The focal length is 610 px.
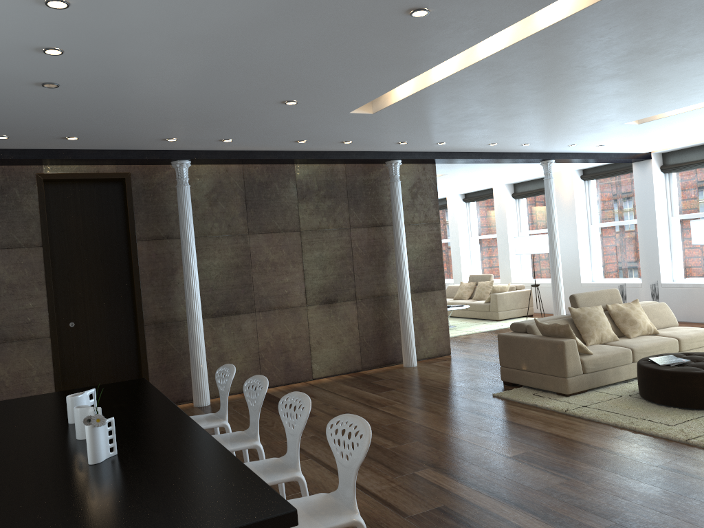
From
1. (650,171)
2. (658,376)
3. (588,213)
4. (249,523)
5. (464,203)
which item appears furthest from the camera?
(464,203)

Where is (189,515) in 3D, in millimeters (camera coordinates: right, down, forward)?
(-587, 908, 2202)

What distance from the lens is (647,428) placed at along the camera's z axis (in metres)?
4.95

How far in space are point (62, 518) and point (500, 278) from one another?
13174 millimetres

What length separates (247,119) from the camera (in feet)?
19.0

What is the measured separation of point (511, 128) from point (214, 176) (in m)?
3.70

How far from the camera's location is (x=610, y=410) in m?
5.54

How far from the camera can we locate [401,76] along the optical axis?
15.8 feet

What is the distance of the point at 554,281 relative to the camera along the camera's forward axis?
991 cm

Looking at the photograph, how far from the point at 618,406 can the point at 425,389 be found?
2.17 m

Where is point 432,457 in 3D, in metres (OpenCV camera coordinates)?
(0.63, 1.51, 4.75)

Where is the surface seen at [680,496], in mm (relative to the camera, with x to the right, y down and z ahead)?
(1995, 1407, 3697)

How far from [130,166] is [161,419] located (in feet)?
14.2

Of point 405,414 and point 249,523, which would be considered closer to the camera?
point 249,523

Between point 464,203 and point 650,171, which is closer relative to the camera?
point 650,171

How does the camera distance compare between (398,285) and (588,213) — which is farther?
(588,213)

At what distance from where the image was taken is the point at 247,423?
6218 millimetres

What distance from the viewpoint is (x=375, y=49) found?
4.12m

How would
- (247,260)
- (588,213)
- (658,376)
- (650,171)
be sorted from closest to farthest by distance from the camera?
(658,376)
(247,260)
(650,171)
(588,213)

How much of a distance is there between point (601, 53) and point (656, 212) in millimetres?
7170

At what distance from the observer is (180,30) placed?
3.52 meters

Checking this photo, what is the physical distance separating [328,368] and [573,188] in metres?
7.02

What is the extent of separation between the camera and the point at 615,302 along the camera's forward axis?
7.49m
